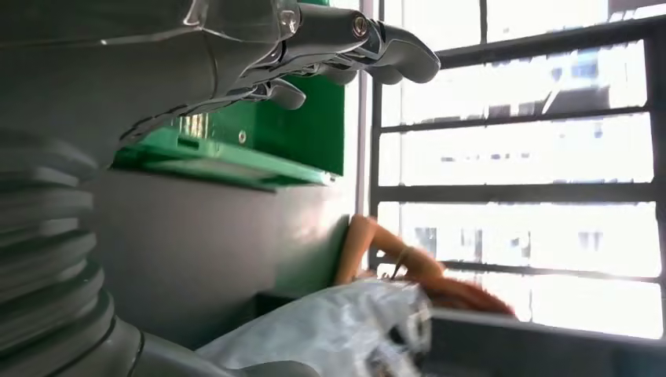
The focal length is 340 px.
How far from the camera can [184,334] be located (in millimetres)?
379

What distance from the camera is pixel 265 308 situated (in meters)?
0.492
